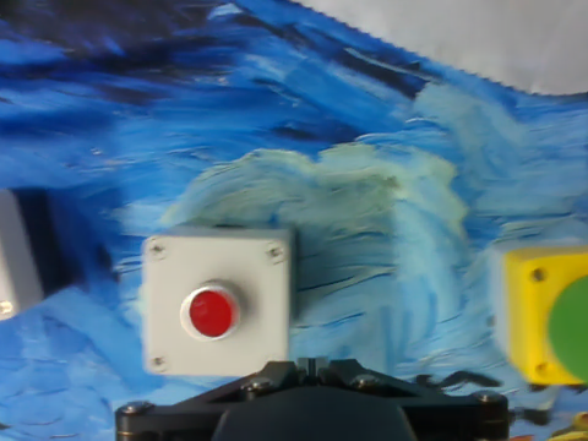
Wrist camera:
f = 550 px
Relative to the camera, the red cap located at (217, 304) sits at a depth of 27.6 centimetres.
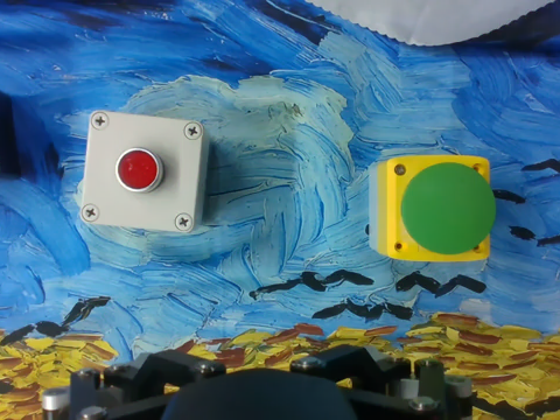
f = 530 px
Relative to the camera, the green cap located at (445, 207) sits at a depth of 34.5 centimetres.
